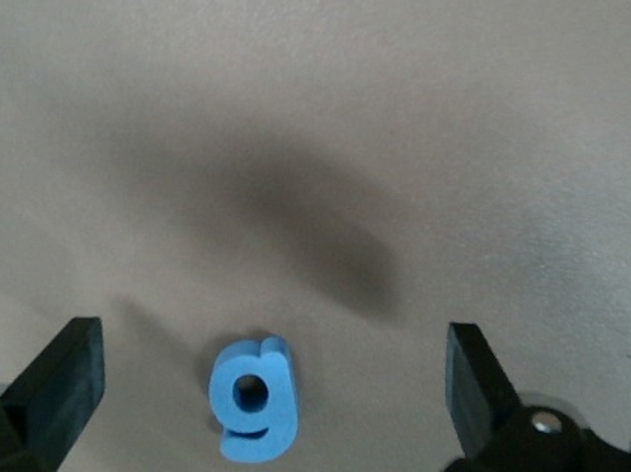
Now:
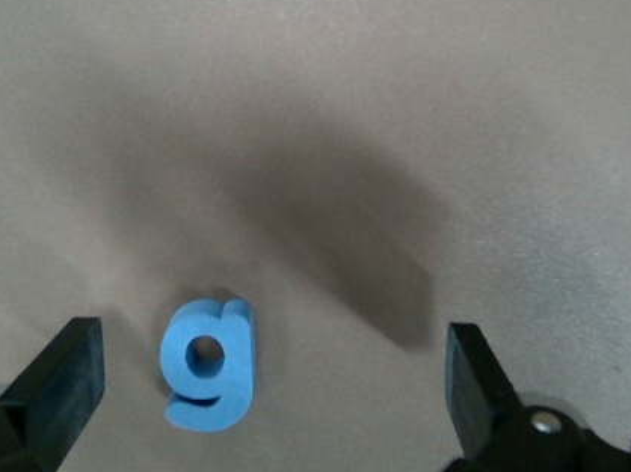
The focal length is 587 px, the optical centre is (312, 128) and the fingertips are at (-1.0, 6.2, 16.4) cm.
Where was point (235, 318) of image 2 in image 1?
[273, 354]
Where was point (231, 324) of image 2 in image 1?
[270, 361]
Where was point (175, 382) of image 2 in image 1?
[226, 418]
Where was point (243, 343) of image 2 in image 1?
[283, 377]
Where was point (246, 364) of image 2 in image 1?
[288, 396]
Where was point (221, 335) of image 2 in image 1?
[262, 372]
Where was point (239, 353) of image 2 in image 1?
[280, 387]
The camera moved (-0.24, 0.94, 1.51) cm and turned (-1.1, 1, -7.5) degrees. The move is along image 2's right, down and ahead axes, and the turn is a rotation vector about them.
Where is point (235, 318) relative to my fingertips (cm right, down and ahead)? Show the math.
Same point in image 1: (273, 354)
Lens distortion: small
With the camera's turn undone = (273, 354) rotated by (1.1, -1, 7.5) degrees = (235, 334)
Shift in y = 334 - 318 = 16 px
Pixels from centre = 334 - 128 = 206 px
Depth = (focal length * move down - pixels from centre * move ahead) / shift = (587 * 0.94 - 206 * 1.51) / 16 = (551.78 - 311.06) / 16 = 240.72 / 16 = 15.0 cm
Right of the camera = (x - centre x) * depth / focal length = (235 - 312) * 15.0 / 587 = -2.0 cm
Down from the camera = (y - centre y) * depth / focal length = (318 - 128) * 15.0 / 587 = 4.9 cm
From the fingertips = (right, down, depth) - fingertips = (-2.0, 4.9, 15.0) - (-1.0, 6.2, 16.4) = (-1.0, -1.3, -1.4) cm
Would the fingertips close on that exact spot? maybe
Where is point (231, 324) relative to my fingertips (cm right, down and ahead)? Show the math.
Same point in image 1: (270, 361)
Lens distortion: small
With the camera's turn undone = (270, 361) rotated by (1.1, -1, 7.5) degrees = (231, 340)
Shift in y = 340 - 324 = 16 px
Pixels from centre = 340 - 128 = 212 px
Depth = (focal length * move down - pixels from centre * move ahead) / shift = (587 * 0.94 - 212 * 1.51) / 16 = (551.78 - 320.12) / 16 = 231.66 / 16 = 14.5 cm
Right of the camera = (x - centre x) * depth / focal length = (231 - 312) * 14.5 / 587 = -2.0 cm
Down from the camera = (y - centre y) * depth / focal length = (324 - 128) * 14.5 / 587 = 4.8 cm
From the fingertips = (right, down, depth) - fingertips = (-2.0, 4.8, 14.5) - (-1.0, 6.2, 16.4) = (-1.0, -1.4, -1.9) cm
Would the fingertips close on that exact spot? maybe
